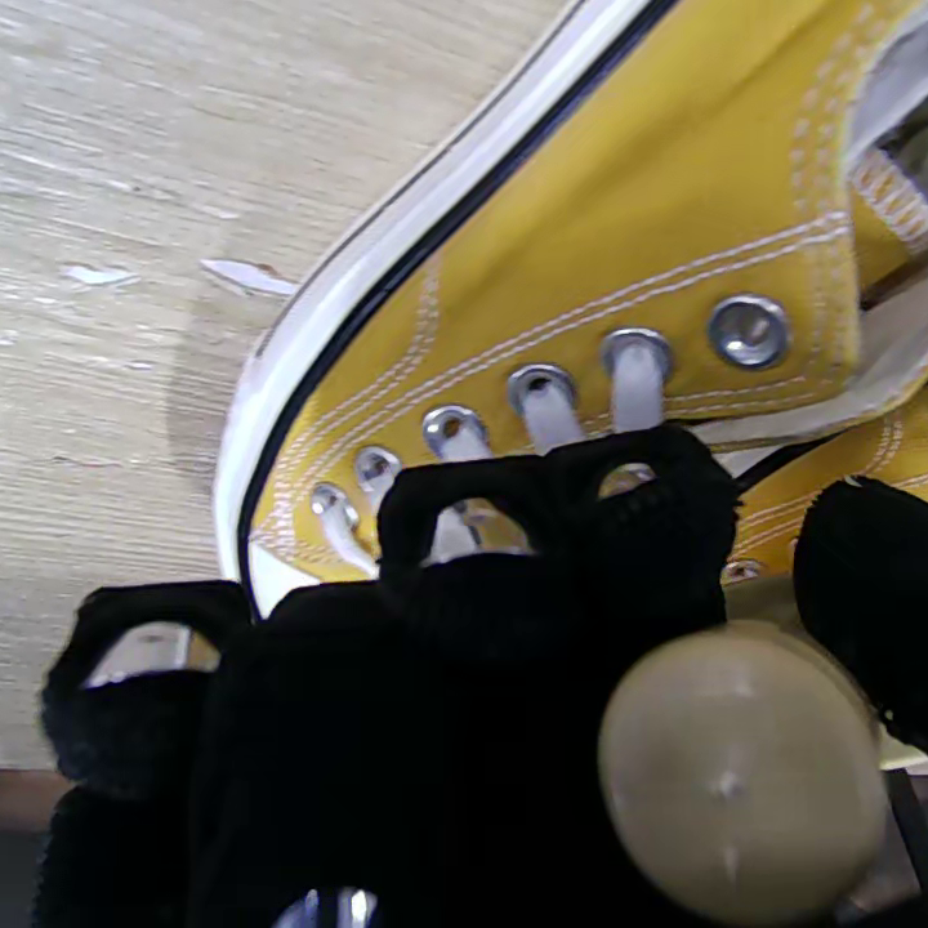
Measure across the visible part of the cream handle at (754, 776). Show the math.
Real size ≈ 3.1 cm
Edge pixels: (611, 822), (880, 736)
Size in pixels = √((880 − 611)² + (822 − 736)²) = 282 px
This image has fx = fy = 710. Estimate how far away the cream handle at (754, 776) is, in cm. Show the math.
Distance = focal length × real size / size in pixels = 710 × 3.1 / 282 = 7.8 cm
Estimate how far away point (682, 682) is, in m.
0.079
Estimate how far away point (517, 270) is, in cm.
10.6
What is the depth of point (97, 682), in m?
0.091
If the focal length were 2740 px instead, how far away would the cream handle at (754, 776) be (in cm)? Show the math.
Distance = focal length × real size / size in pixels = 2740 × 3.1 / 282 = 30.1 cm
